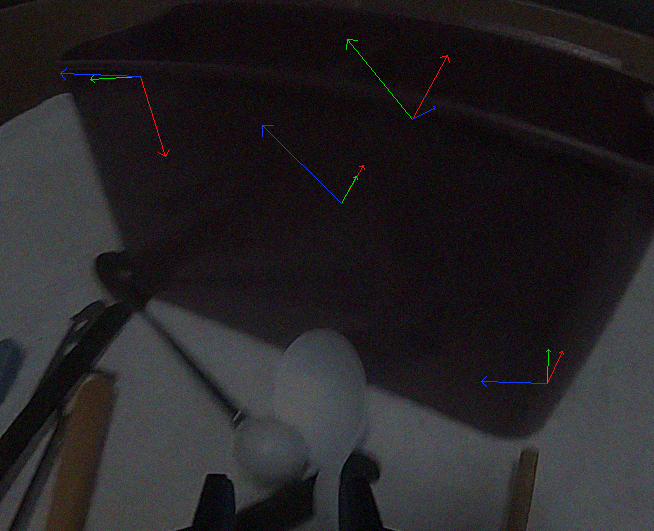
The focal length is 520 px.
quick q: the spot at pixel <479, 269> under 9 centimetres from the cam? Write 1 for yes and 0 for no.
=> 0
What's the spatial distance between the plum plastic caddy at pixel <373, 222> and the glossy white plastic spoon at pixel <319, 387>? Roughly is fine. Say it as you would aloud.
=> Six centimetres
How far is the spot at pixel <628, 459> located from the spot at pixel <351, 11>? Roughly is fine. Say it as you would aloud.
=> Eighteen centimetres
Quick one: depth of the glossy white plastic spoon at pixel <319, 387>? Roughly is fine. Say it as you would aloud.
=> Sixteen centimetres
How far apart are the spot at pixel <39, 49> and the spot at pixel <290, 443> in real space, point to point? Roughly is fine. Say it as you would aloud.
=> Forty-seven centimetres
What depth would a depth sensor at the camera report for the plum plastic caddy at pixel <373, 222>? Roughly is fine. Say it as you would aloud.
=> Thirteen centimetres
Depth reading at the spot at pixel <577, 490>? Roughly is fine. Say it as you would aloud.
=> Fourteen centimetres
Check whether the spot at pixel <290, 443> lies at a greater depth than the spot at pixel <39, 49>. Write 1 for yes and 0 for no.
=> 0
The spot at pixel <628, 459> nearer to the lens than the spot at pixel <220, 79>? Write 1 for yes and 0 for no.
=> 0
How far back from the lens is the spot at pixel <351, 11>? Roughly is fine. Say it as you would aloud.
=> Seventeen centimetres
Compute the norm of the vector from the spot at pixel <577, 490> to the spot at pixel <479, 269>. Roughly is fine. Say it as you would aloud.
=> Eight centimetres
